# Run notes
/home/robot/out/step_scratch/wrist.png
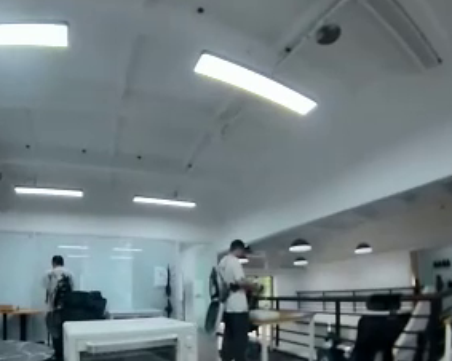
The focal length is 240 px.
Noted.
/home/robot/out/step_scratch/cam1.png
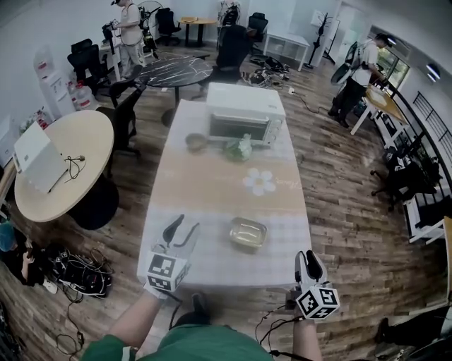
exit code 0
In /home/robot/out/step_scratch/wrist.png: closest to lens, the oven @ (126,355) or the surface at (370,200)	The oven @ (126,355).
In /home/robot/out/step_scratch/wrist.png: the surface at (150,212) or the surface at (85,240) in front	The surface at (85,240).
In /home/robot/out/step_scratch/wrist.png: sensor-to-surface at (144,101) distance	3.40 m.
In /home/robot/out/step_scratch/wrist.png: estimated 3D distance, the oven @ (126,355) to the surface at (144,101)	3.42 m.
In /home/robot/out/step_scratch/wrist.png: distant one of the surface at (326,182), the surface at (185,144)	The surface at (185,144).
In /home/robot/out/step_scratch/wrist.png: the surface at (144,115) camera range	3.66 m.
